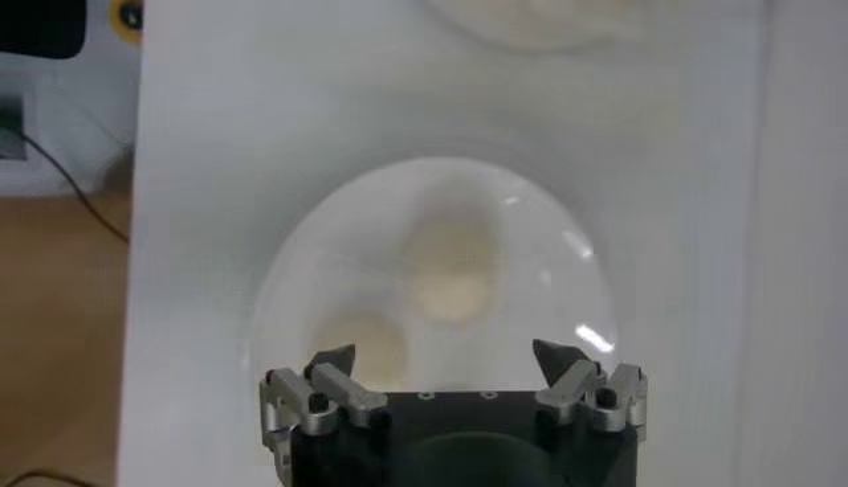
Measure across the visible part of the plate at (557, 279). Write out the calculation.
Real size ≈ 29.5 cm
Edge pixels: (266, 274), (602, 274)
Apparent size = 602 - 266 = 336 px
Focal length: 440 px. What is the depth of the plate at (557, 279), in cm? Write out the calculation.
Distance from the camera = focal length × real size / apparent size = 440 × 29.5 / 336 = 38.6 cm
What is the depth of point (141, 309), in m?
0.306
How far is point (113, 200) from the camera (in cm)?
83.5
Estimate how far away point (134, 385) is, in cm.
30.6
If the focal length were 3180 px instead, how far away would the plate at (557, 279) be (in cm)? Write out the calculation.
Distance from the camera = focal length × real size / apparent size = 3180 × 29.5 / 336 = 279.2 cm
